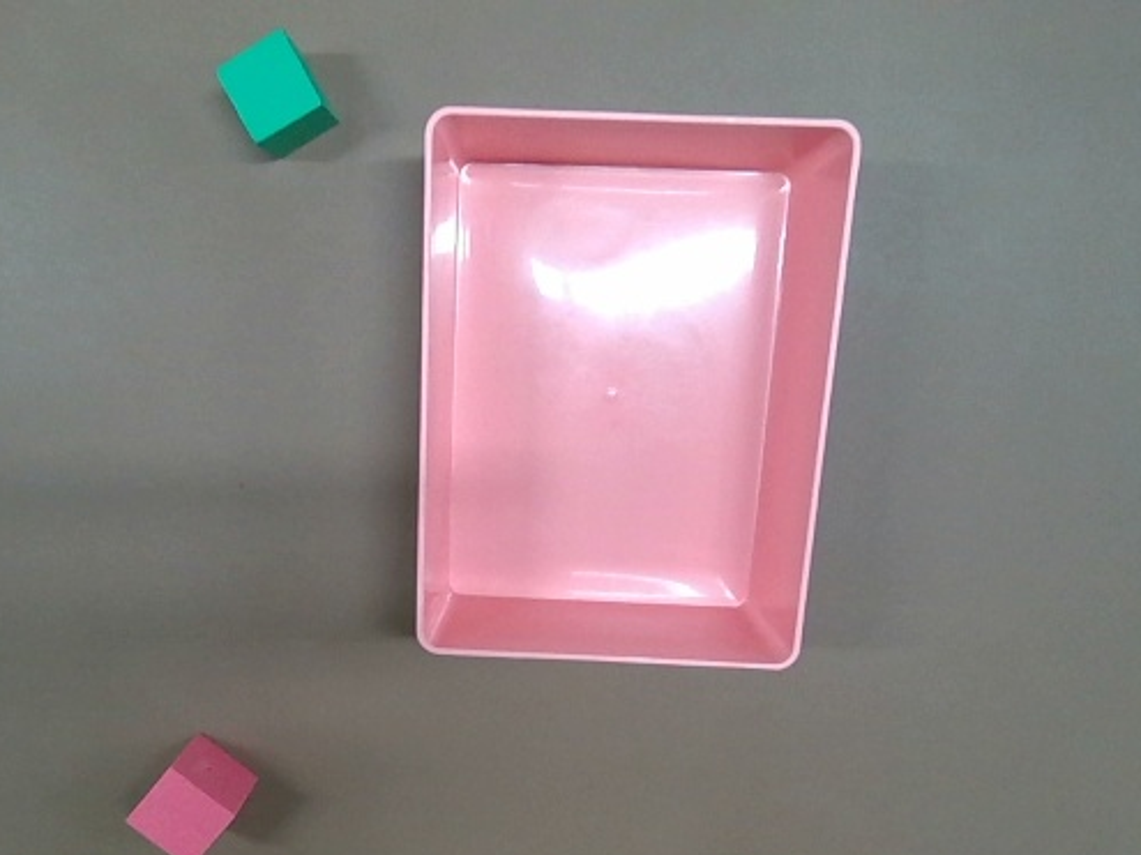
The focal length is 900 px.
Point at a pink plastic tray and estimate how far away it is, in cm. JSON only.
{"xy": [637, 270], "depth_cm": 60.0}
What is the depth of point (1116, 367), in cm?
60.1
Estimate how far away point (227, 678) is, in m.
0.686
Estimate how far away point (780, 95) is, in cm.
56.9
